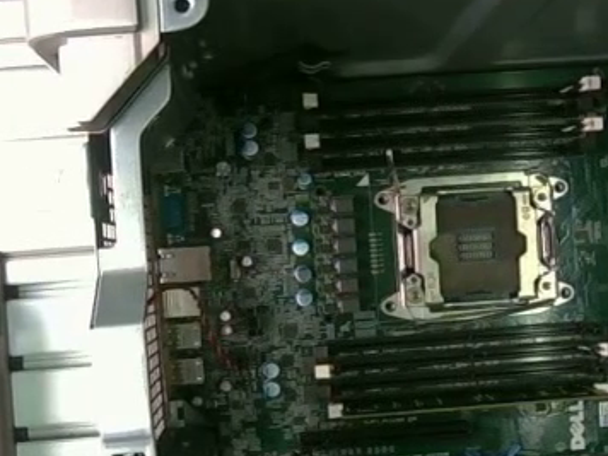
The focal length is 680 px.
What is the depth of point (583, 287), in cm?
35.4
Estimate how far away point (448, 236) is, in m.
0.349
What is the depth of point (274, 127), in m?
0.347
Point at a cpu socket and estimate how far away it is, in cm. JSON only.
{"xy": [475, 234], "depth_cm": 35.0}
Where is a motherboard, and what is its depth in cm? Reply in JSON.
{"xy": [448, 294], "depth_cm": 35.0}
